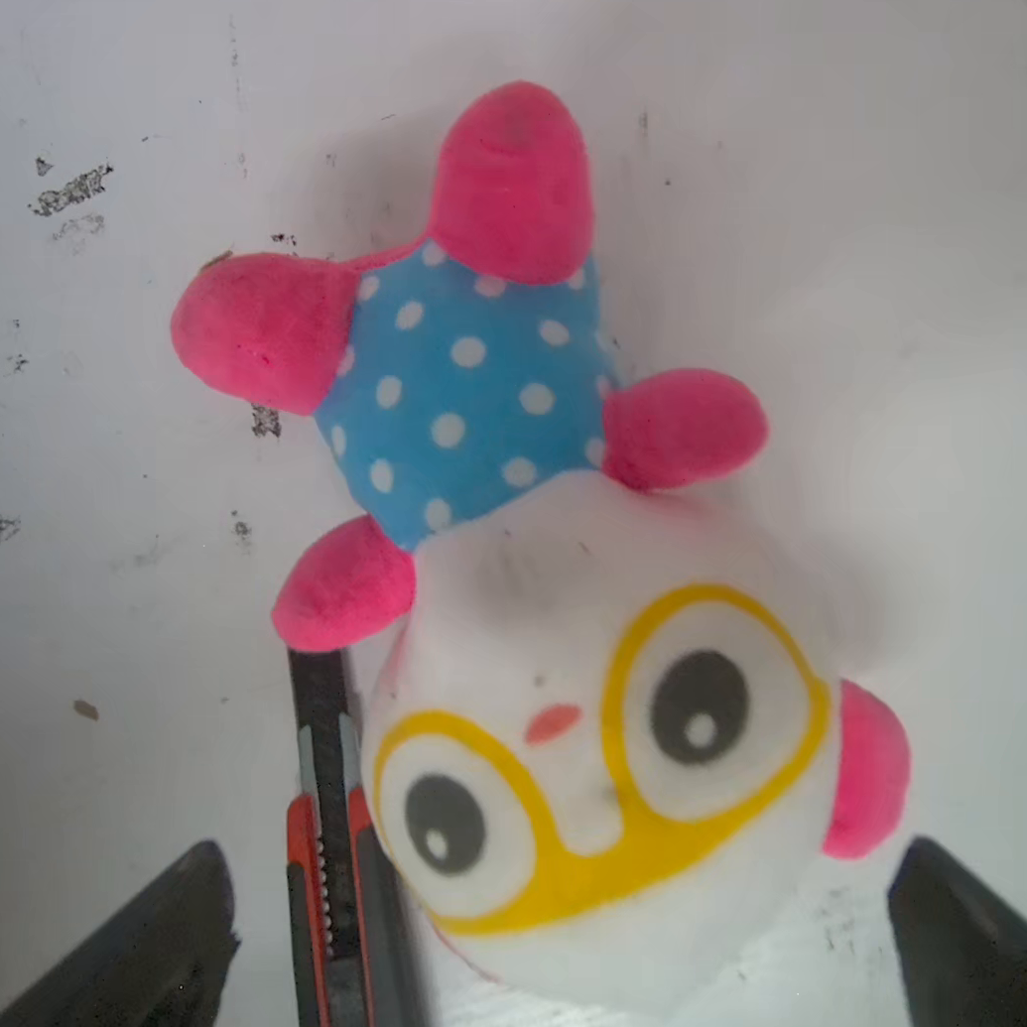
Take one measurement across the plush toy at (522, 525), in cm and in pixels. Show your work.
Physical span: about 15.9 cm
Opposite edges: (387, 252), (734, 953)
Apparent span = sqrt((734 - 387)^2 + (953 - 252)^2) = 782 px
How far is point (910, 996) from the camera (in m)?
0.089
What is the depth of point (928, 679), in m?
0.215
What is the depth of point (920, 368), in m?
0.221
